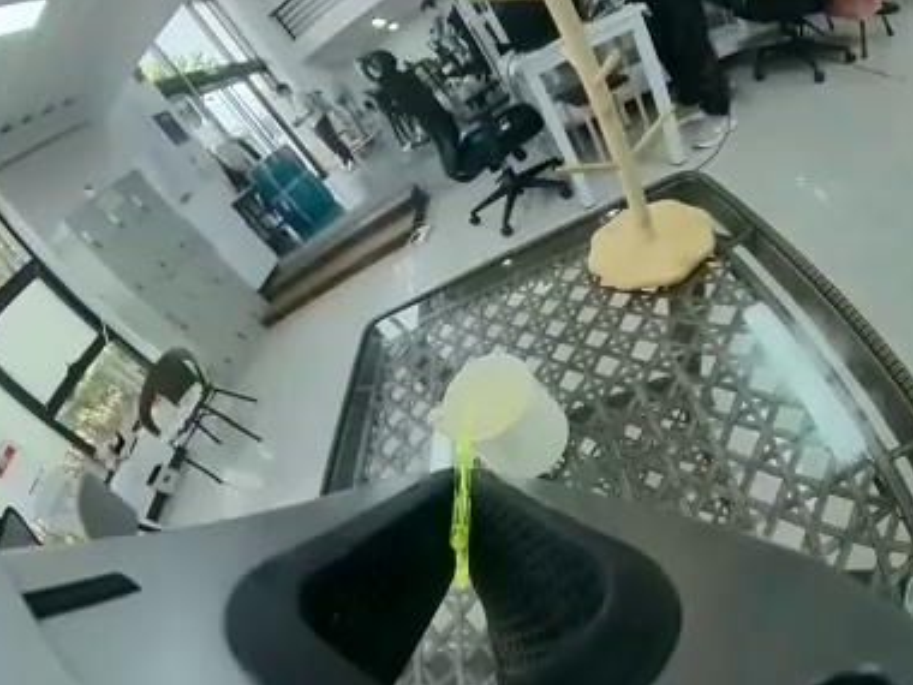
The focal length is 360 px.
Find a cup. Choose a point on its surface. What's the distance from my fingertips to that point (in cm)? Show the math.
Where the fingertips would meet: at (448, 468), depth ~ 10.7 cm
Cup: at (498, 402), depth ~ 26.9 cm
Forward = object depth - fingertip depth = 26.9 - 10.7 = 16.2 cm
Right of the fingertips ~ 2.8 cm
Down from the fingertips ~ 2.7 cm
Distance = sqrt(forward**2 + right**2 + down**2) = sqrt(16.2**2 + 2.8**2 + 2.7**2) = 16.7 cm
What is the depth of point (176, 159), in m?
3.061
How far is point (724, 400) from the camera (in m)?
0.263
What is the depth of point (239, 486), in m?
1.627
